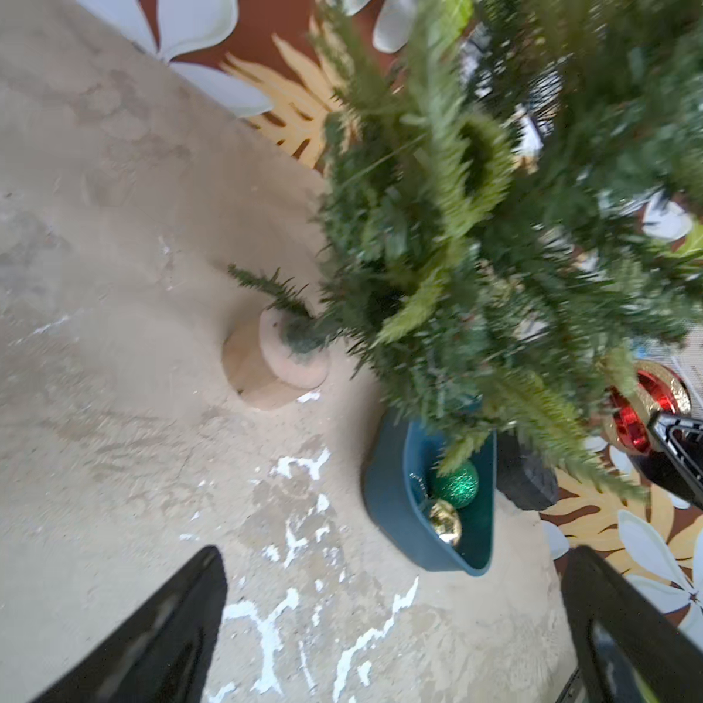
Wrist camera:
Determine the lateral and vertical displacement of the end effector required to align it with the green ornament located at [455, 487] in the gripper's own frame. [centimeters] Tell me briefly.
Go 6.9 centimeters right and 25.7 centimeters down.
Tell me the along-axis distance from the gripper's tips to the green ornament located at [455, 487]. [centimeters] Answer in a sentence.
The remaining forward travel before the fingers are even with the green ornament located at [455, 487] is 28.0 centimeters.
